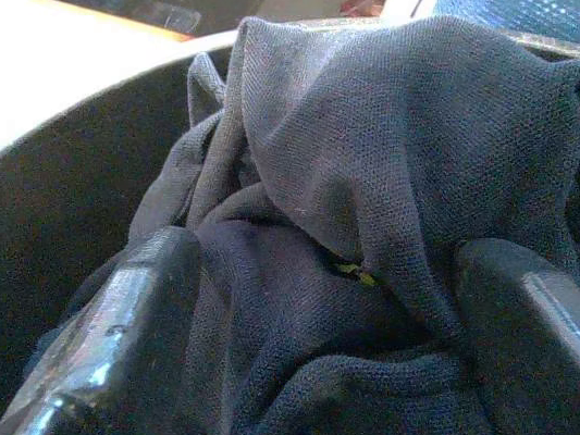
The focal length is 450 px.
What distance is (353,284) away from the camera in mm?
99

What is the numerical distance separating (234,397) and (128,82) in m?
0.113

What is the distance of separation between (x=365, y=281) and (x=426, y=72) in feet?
0.161

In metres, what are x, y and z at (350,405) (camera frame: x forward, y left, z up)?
(0.088, -0.012, -0.037)

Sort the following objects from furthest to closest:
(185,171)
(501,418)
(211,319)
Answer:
1. (185,171)
2. (211,319)
3. (501,418)

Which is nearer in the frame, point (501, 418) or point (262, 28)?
point (501, 418)

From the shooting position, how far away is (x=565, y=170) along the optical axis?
0.095m

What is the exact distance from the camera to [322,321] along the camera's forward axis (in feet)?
0.307

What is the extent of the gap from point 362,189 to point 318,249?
0.022 meters

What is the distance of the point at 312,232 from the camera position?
0.349ft

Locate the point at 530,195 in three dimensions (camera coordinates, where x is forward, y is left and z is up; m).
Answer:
(0.097, -0.053, 0.005)

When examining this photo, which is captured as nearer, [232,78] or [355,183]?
[355,183]

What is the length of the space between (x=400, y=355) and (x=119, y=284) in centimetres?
6.0

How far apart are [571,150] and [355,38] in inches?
2.15

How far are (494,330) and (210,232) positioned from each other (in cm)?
7.5

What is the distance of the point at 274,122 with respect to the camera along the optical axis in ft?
0.368

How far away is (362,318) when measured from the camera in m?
0.096

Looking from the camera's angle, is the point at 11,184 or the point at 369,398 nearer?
the point at 369,398

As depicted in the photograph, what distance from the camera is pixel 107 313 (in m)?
0.064

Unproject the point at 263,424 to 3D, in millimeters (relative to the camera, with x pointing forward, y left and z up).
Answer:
(90, 5, -42)

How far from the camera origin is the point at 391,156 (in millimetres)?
93

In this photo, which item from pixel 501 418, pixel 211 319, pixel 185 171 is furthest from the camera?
pixel 185 171

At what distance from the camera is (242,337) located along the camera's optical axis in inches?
3.93
